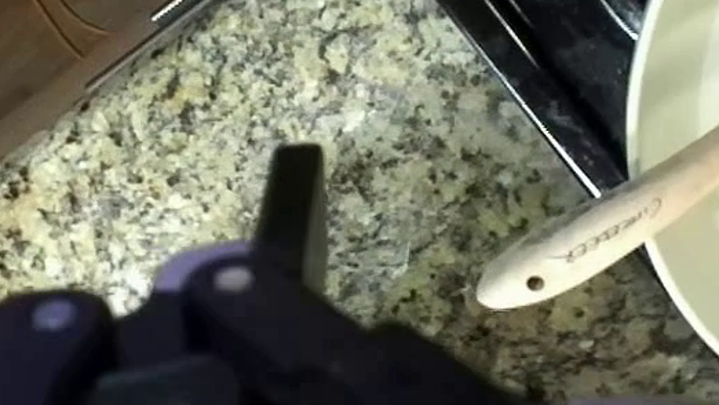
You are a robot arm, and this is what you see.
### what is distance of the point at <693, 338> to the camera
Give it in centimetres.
52.7 centimeters

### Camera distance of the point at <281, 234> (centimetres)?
13.1 centimeters

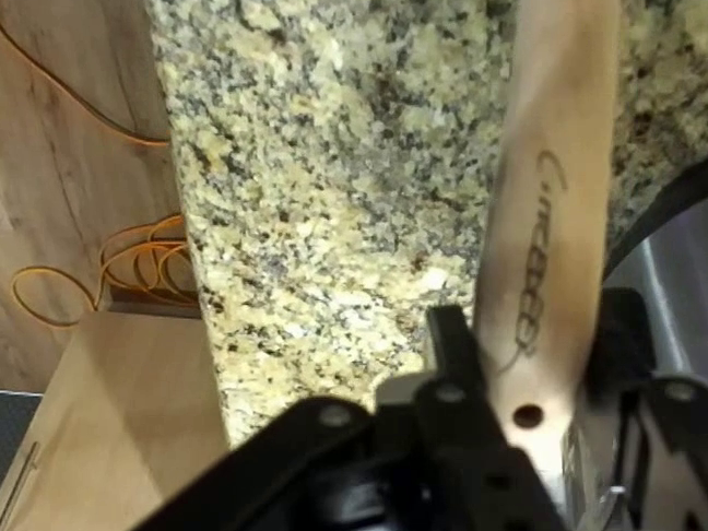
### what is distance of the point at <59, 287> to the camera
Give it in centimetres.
182.6 centimeters

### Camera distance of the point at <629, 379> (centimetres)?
13.4 centimeters

